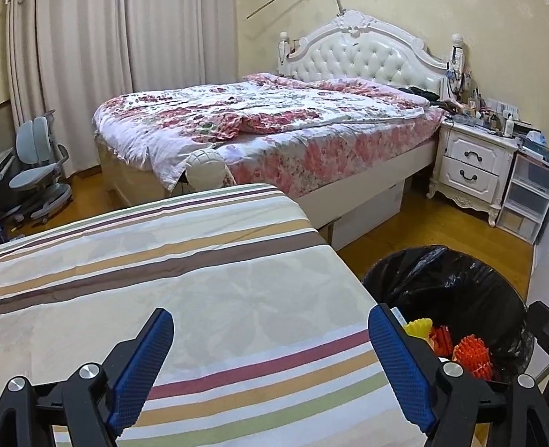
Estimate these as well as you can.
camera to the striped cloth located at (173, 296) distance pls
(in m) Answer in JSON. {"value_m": 0.25}
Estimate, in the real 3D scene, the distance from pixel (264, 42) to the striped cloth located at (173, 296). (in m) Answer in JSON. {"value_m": 3.35}
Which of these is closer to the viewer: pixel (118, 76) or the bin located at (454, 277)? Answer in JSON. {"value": "bin located at (454, 277)"}
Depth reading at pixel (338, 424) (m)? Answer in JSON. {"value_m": 0.15}
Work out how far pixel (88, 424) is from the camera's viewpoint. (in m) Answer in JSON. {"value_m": 0.04}
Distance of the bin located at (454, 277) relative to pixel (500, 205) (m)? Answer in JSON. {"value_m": 1.49}
